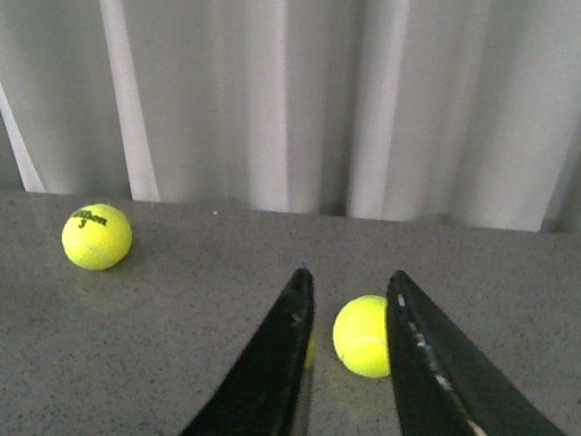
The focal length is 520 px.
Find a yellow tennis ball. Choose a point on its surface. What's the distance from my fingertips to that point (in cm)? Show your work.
Where the fingertips would meet: pixel (337, 283), depth ~ 10.0 cm
Yellow tennis ball: pixel (361, 335), depth ~ 42.2 cm
Forward = object depth - fingertip depth = 42.2 - 10.0 = 32.2 cm
Right of the fingertips ~ 4.5 cm
Down from the fingertips ~ 11.5 cm
Total distance = sqrt(forward**2 + right**2 + down**2) = sqrt(32.2**2 + 4.5**2 + 11.5**2) = 34.5 cm
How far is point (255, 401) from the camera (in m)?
0.07
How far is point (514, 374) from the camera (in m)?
0.46
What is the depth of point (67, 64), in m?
0.59
